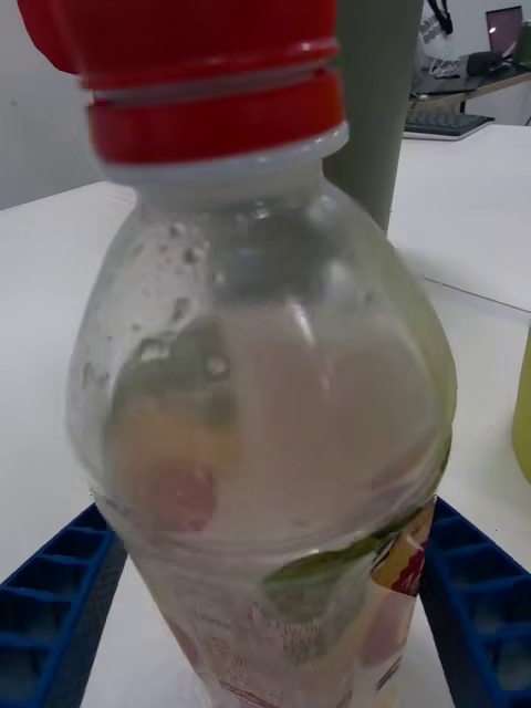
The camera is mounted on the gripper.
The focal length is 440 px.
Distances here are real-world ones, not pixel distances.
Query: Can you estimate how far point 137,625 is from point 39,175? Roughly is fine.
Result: 150 centimetres
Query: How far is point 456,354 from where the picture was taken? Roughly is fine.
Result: 31 centimetres
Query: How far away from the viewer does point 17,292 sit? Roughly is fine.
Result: 48 centimetres
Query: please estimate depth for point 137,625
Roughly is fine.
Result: 19 centimetres
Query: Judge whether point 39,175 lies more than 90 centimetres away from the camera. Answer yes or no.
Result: Yes
